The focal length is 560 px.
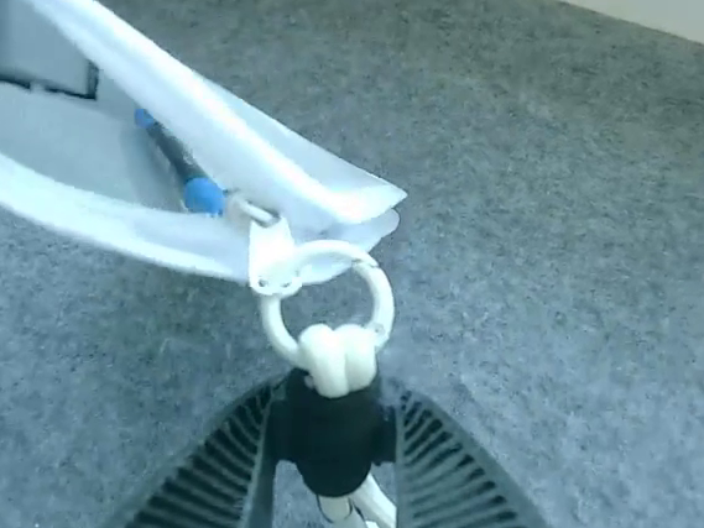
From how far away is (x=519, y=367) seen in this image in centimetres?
25.7

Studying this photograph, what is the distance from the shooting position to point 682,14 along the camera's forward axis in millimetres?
386

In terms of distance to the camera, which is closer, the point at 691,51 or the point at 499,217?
the point at 499,217

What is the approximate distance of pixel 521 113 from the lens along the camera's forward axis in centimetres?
35.7

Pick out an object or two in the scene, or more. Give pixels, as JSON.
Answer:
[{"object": "dark pen", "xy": [180, 166]}, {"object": "slider", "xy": [271, 245]}, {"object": "blue cap", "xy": [204, 197]}, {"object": "pouch", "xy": [204, 118]}, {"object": "white cord knot", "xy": [333, 353]}, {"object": "white ring", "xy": [382, 304]}]

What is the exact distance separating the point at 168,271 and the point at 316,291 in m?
0.078

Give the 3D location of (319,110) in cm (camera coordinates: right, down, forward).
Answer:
(-2.1, -9.9, 36.3)

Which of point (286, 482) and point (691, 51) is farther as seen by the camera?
point (691, 51)

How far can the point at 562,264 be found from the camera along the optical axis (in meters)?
0.291

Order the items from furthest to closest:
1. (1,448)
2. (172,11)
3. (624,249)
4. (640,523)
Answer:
(172,11) → (624,249) → (1,448) → (640,523)

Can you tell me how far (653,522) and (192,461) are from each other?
8.15 inches

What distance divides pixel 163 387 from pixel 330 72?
0.780 feet

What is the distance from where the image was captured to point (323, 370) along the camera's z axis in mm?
102

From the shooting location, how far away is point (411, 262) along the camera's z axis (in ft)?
0.960

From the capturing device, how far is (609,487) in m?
0.225

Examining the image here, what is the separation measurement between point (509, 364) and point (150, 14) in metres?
0.365

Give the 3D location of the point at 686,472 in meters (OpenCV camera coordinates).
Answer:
(0.139, 0.087, 0.228)

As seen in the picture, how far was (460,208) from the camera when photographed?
31.4cm
